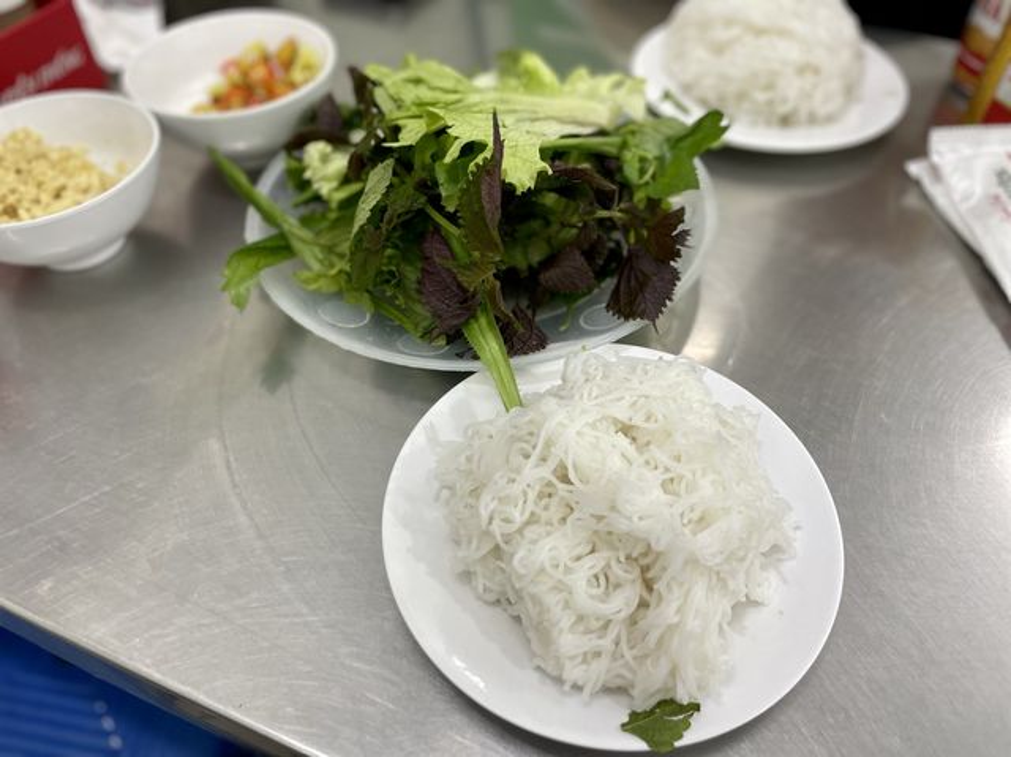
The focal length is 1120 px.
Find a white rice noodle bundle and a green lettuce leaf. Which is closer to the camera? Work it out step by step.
White rice noodle bundle: at (620, 525), depth ≈ 44.2 cm
Green lettuce leaf: at (514, 105), depth ≈ 60.6 cm
Comparison: 44.2 < 60.6
Closer: white rice noodle bundle
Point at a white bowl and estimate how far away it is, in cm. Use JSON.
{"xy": [199, 70], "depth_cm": 73.4}
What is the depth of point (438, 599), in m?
0.46
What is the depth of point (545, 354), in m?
0.54
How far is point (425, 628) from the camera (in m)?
0.45
